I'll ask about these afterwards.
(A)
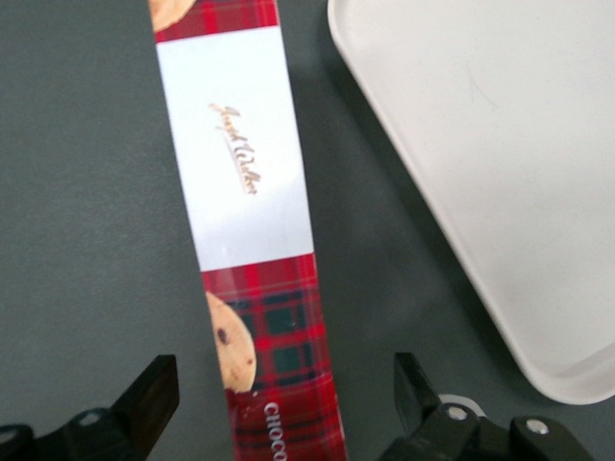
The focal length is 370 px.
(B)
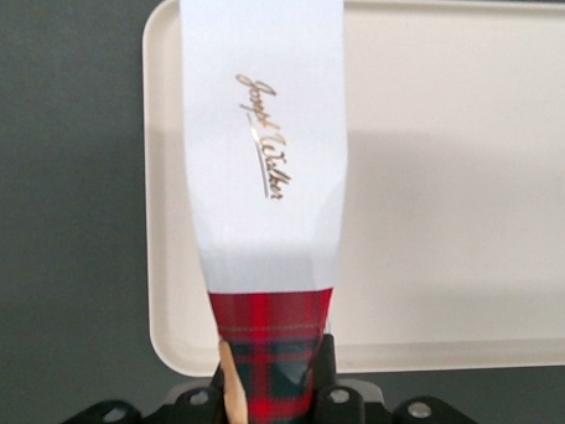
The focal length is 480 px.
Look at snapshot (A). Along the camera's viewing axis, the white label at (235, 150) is 4.4 inches out.
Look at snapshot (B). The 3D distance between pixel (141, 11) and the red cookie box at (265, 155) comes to 11.0 inches.
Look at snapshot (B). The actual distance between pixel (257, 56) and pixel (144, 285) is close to 11.3 inches.
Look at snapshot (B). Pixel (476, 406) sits 15.1 inches from the camera.
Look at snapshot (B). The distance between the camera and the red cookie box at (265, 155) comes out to 4.3 inches.
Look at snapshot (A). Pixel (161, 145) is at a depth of 7.7 inches.
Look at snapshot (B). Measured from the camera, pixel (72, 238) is 14.1 inches away.
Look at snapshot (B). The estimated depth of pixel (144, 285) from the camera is 14.3 inches.
